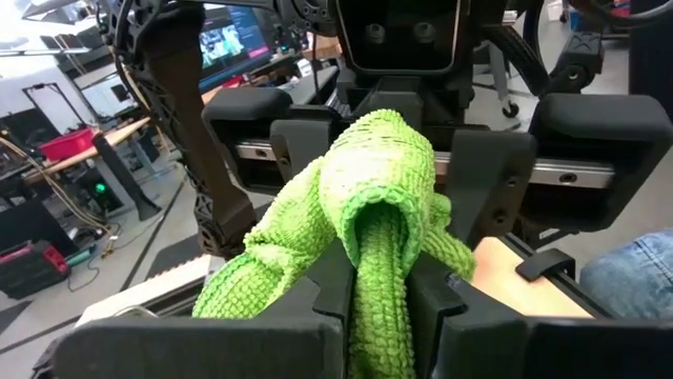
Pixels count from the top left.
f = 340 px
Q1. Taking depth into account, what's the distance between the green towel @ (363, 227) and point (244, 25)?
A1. approximately 1.44 metres

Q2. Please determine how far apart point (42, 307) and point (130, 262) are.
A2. approximately 0.78 metres

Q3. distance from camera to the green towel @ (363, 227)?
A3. approximately 0.08 metres

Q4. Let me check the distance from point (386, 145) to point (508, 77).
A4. approximately 3.42 metres

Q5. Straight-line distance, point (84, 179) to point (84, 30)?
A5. approximately 2.18 metres

